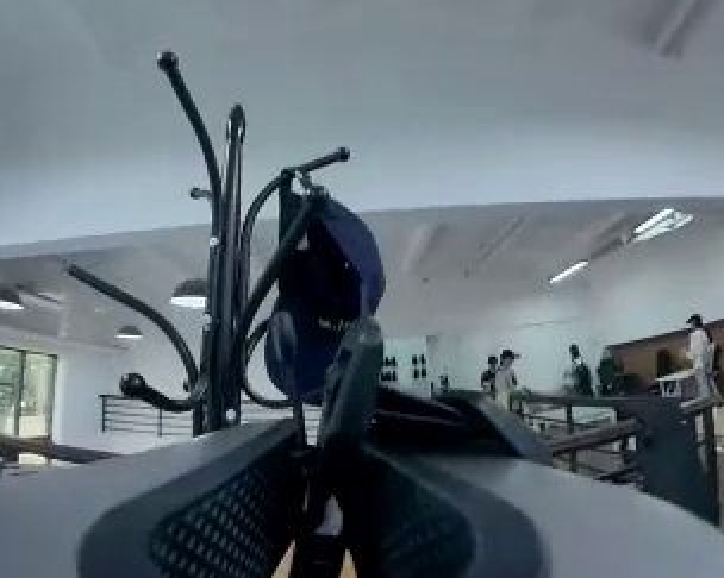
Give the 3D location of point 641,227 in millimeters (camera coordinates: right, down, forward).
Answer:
(3345, -659, 3735)

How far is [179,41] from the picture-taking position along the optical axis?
1928mm

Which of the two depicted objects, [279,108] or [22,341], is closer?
[279,108]

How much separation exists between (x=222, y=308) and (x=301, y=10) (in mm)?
2383

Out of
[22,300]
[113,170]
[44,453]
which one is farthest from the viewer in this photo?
[22,300]

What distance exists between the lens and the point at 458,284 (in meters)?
5.802

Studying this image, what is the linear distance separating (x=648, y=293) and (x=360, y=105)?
4.895 metres

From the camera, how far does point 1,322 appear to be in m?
3.704

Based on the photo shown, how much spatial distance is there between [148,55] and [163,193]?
1.182 metres

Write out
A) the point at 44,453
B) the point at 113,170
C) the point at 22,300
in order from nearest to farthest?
the point at 44,453 → the point at 113,170 → the point at 22,300

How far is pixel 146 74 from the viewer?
1884mm

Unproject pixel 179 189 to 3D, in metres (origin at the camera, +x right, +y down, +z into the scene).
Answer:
(-0.964, -0.522, 1.717)

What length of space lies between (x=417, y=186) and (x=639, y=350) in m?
4.973

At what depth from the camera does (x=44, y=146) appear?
1.778m

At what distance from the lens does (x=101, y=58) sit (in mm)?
1852

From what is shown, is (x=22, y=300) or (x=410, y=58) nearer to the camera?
(x=410, y=58)

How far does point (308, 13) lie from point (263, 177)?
1255 millimetres

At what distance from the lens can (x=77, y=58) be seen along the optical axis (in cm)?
178.1

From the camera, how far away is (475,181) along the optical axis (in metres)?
1.739

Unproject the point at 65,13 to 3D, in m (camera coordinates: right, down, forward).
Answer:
(-1.864, -1.729, 1.447)

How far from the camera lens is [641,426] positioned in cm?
132.7

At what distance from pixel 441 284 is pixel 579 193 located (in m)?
4.083
